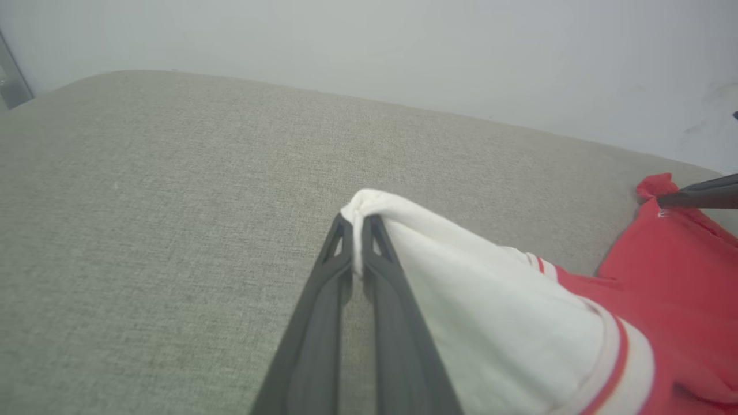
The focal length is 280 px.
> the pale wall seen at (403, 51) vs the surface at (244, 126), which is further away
pale wall seen at (403, 51)
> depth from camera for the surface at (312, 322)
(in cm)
6.1
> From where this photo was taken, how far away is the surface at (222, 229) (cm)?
17.5
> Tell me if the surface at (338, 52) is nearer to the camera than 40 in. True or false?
True
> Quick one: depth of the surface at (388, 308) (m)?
0.066
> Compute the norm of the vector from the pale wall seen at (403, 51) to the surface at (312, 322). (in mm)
540
